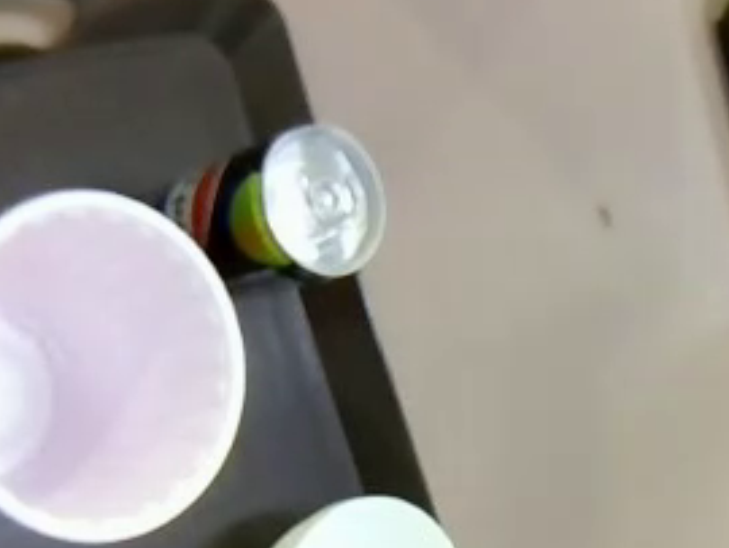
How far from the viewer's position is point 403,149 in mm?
523

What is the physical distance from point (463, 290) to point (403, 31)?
0.487 feet

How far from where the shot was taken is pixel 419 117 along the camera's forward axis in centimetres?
53.5

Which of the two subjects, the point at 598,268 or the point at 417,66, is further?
the point at 598,268

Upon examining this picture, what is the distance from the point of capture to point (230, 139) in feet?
1.473

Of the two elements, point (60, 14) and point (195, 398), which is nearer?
point (195, 398)

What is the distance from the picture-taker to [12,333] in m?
0.356

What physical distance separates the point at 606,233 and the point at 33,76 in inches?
15.41

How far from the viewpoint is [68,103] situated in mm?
397

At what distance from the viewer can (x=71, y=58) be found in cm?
40.1

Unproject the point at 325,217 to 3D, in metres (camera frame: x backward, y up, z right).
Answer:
(-0.351, 0.020, -0.014)

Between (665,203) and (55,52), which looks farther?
(665,203)

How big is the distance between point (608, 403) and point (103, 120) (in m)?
0.367

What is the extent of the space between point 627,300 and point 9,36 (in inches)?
17.02

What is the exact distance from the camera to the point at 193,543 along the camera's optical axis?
0.398m

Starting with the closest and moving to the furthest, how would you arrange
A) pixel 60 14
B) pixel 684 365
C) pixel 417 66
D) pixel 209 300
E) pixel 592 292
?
pixel 209 300 < pixel 60 14 < pixel 417 66 < pixel 592 292 < pixel 684 365

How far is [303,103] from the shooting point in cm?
44.8

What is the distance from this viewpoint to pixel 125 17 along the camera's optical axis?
1.338 feet

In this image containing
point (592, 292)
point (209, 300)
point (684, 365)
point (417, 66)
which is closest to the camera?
point (209, 300)

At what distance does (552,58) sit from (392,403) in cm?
28.8

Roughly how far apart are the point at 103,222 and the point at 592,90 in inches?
17.61

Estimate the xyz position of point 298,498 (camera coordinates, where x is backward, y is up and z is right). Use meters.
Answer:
(-0.438, -0.100, -0.032)

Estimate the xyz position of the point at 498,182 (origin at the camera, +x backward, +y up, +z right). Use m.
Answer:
(-0.569, 0.054, 0.077)
